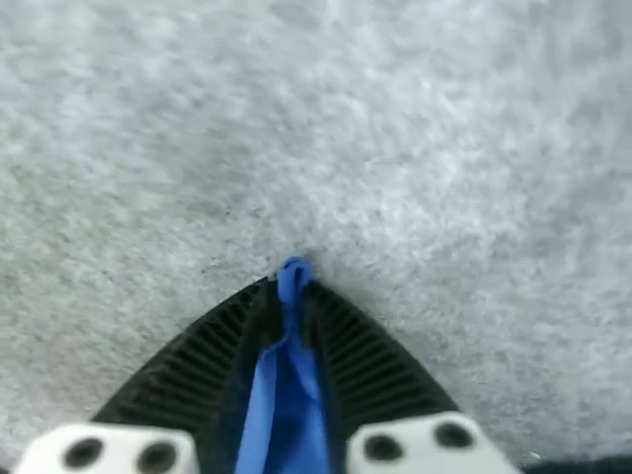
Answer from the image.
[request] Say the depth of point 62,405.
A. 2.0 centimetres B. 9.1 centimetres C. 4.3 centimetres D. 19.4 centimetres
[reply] D. 19.4 centimetres
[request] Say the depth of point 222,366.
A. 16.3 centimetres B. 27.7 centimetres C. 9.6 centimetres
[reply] C. 9.6 centimetres
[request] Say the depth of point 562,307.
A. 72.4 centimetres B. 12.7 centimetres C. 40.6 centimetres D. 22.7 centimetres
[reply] B. 12.7 centimetres
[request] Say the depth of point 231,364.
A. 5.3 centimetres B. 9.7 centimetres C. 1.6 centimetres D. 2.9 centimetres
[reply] B. 9.7 centimetres
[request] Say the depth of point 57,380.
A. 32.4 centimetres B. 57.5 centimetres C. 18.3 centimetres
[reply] C. 18.3 centimetres
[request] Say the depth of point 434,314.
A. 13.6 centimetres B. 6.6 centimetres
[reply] A. 13.6 centimetres
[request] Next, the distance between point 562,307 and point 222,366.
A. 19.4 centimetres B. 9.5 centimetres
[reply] B. 9.5 centimetres
